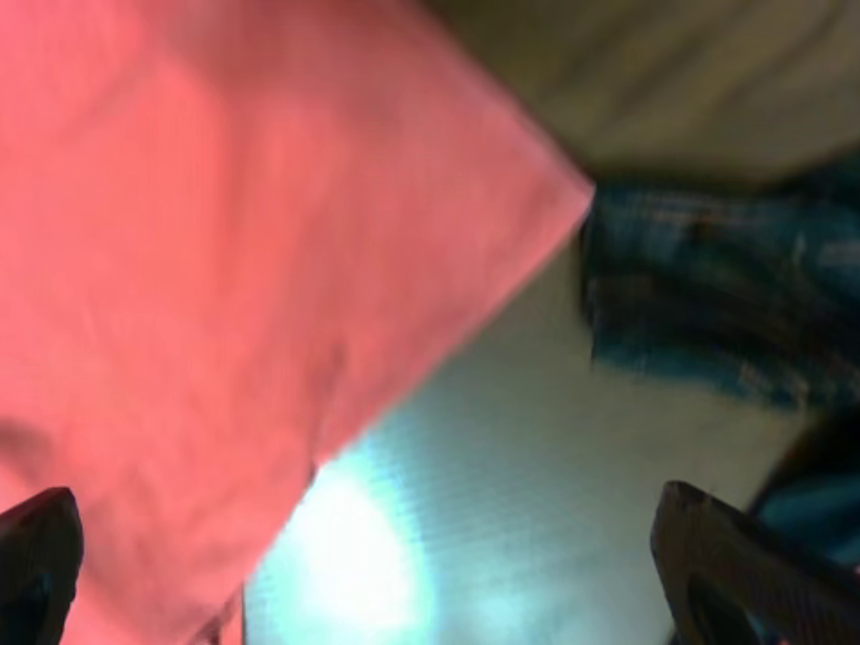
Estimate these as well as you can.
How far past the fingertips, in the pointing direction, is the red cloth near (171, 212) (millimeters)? about 150 millimeters
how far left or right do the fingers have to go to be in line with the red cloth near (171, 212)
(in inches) left by 3.0 inches
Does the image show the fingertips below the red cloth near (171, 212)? yes
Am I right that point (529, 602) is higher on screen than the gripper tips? no
